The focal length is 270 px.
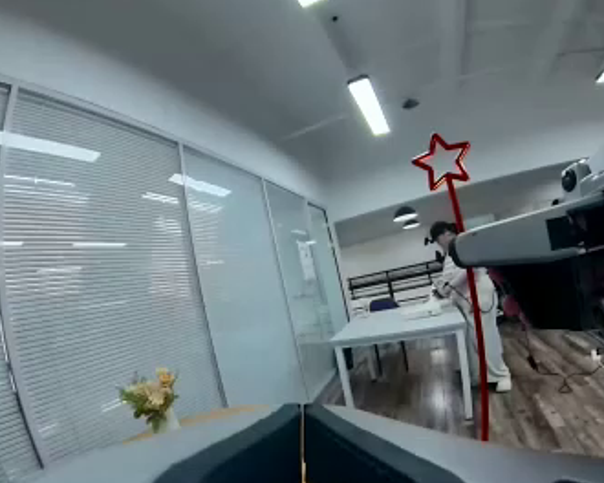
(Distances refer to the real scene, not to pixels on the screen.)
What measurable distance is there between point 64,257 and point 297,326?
2113 millimetres

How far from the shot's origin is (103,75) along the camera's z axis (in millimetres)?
1303

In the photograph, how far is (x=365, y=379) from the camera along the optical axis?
2.757 m

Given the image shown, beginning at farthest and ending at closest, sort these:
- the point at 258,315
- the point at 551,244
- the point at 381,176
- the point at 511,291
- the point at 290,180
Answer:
the point at 381,176 → the point at 290,180 → the point at 258,315 → the point at 511,291 → the point at 551,244

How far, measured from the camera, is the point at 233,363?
5.645ft

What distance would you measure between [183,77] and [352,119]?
2.520 meters

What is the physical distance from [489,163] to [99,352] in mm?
4866

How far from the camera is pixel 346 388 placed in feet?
6.402

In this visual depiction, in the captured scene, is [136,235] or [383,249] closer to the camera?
[136,235]

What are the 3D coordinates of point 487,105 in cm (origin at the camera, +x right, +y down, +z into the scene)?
(283.1, -215.2, 362.1)

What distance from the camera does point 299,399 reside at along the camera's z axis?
2289 millimetres

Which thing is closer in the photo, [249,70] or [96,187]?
[96,187]

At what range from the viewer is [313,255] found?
355.9 centimetres

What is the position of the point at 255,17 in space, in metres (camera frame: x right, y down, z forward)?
(-0.399, -1.984, 2.090)

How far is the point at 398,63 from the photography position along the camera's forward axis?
9.693ft

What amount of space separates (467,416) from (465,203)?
4151 millimetres

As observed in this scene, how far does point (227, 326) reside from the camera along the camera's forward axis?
70.22 inches

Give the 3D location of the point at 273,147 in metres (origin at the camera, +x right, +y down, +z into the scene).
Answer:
(-0.333, -1.123, 3.214)

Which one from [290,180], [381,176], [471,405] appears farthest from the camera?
[381,176]

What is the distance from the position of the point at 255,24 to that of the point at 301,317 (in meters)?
2.851

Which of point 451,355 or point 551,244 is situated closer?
point 551,244

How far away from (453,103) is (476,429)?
4.339m

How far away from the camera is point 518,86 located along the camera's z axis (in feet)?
11.005
